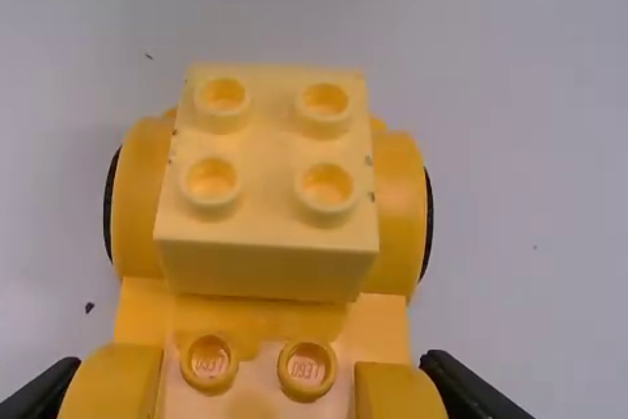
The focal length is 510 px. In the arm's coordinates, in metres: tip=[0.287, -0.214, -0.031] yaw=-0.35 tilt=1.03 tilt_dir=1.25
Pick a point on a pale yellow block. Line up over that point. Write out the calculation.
Pale yellow block: pixel (266, 265)
Where the gripper would land: (253, 382)
Offset right in the image ≈ 0.004 m
Offset up in the image ≈ 0.010 m
Image right, in the arm's axes = (cos(yaw), sin(yaw)) = (cos(-0.35), sin(-0.35)) = (0.939, -0.343)
Image up, in the arm's axes = (-sin(yaw), cos(yaw)) = (0.343, 0.939)
Move = offset right × image right + offset up × image up = 0.004 × (0.939, -0.343) + 0.010 × (0.343, 0.939) = (0.007, 0.008) m
Goal = tip + move = (0.287, -0.214) + (0.007, 0.008) = (0.294, -0.206) m
Length of the move = √(0.007² + 0.008²) = 0.011 m
Lined up to begin with (within 0.02 m)? 0.011 < 0.02, so yes
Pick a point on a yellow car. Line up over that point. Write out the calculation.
Yellow car: pixel (387, 324)
Where the gripper would land: (253, 382)
Offset right in the image ≈ 0.024 m
Offset up in the image ≈ 0.007 m
Image right, in the arm's axes = (cos(yaw), sin(yaw)) = (cos(-0.35), sin(-0.35)) = (0.939, -0.343)
Image up, in the arm's axes = (-sin(yaw), cos(yaw)) = (0.343, 0.939)
Move = offset right × image right + offset up × image up = 0.024 × (0.939, -0.343) + 0.007 × (0.343, 0.939) = (0.025, -0.002) m
Goal = tip + move = (0.287, -0.214) + (0.025, -0.002) = (0.312, -0.216) m
Length of the move = √(0.025² + (-0.002)²) = 0.025 m
Lined up to begin with (within 0.02 m)? 0.025 ≥ 0.02, so no
